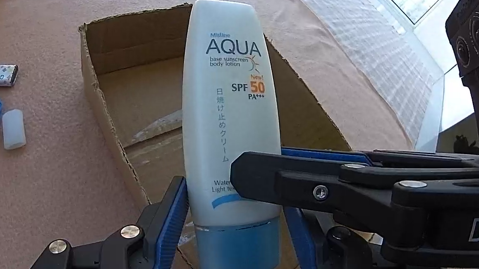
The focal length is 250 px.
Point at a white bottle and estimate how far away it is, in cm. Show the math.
Location: (229, 100)
Edge pixels: (183, 140), (279, 138)
Span in the image = sqrt((279 - 183)^2 + (140 - 138)^2) = 96 px
Physical span ≈ 4.6 cm
Depth = focal length * physical span / span in the image = 250 * 4.6 / 96 = 12.0 cm
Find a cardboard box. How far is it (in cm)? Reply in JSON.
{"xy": [132, 55], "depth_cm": 22.2}
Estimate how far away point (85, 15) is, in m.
0.246
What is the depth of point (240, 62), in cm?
12.1
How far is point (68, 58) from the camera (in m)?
0.210
